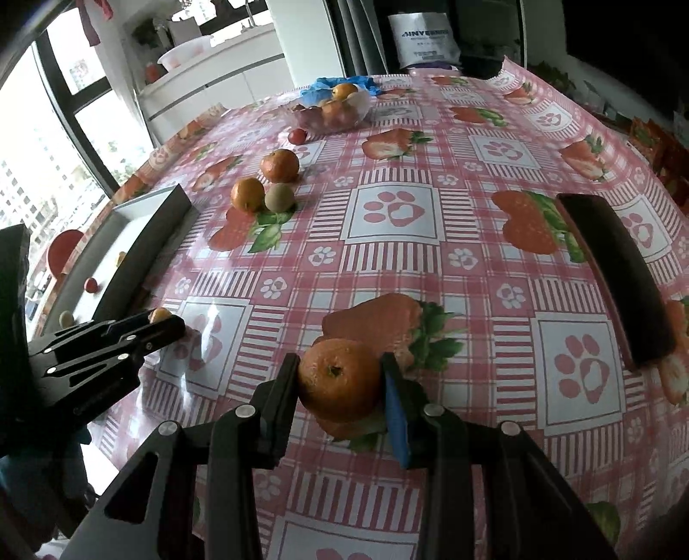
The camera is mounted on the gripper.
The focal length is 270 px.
In terms of distance to the camera, between the orange at (338, 375) and the spot at (473, 267) the larger belongs to the spot at (473, 267).
In terms of distance to the camera, between the spot at (419, 498) and the spot at (436, 276) the larger belongs to the spot at (436, 276).
In terms of distance to the camera, between the spot at (315, 449) and the spot at (497, 305) the larger belongs to the spot at (497, 305).
From the spot at (419, 498) to the spot at (473, 267) it is 137 millimeters.
The 3D distance between the spot at (148, 228) and the orange at (338, 375) comes to 267 millimeters.
The camera is separated from the spot at (148, 228) by 229 millimeters.
The spot at (447, 165) appears at a camera distance of 220 millimeters.
Between the spot at (497, 305) and the spot at (447, 165), the distance is 156 millimeters.
